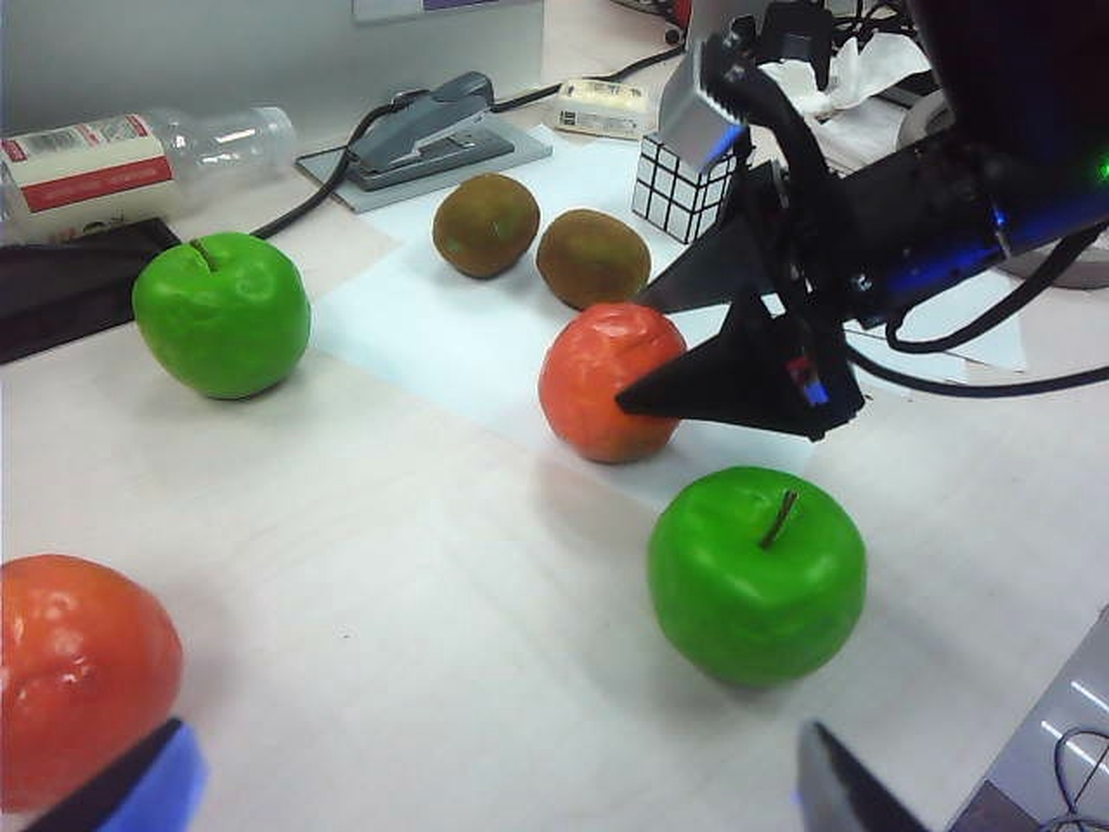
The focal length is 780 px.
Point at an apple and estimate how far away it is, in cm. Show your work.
Location: (756, 559)
Edge pixels: (648, 577), (865, 577)
Apparent size = 865 - 648 = 217 px
True size ≈ 7.8 cm
Depth = focal length · true size / apparent size = 780 · 7.8 / 217 = 28.0 cm
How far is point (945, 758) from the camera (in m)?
0.300
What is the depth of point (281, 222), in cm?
52.9
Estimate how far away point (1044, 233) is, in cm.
28.1
